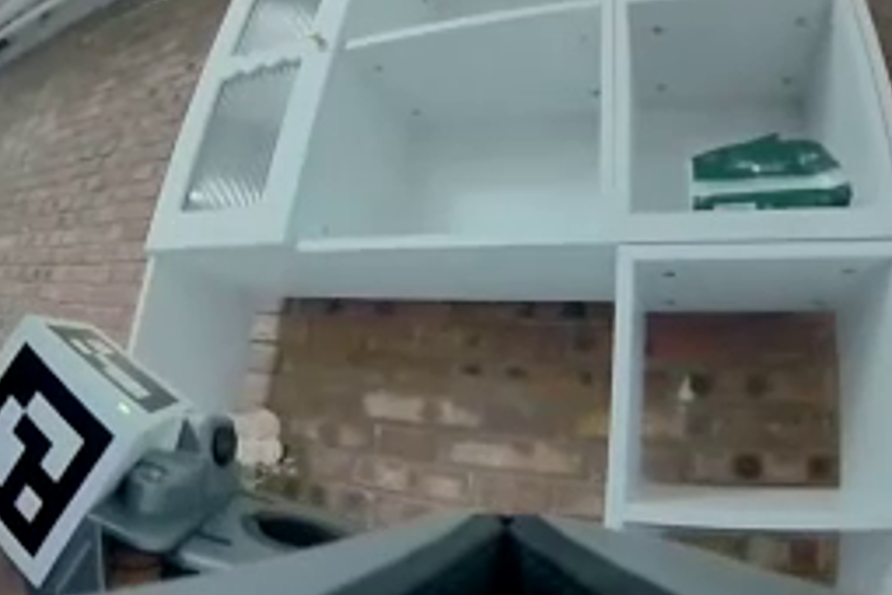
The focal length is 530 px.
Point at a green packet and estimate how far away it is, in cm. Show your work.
Pixel: (771, 169)
Opposite edges: (690, 171), (841, 171)
Size in the image = 841 - 690 = 151 px
True size ≈ 15.8 cm
Depth = focal length × true size / size in the image = 530 × 15.8 / 151 = 55.5 cm
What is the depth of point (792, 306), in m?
0.642
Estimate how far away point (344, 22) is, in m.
0.772
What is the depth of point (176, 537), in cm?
14.6
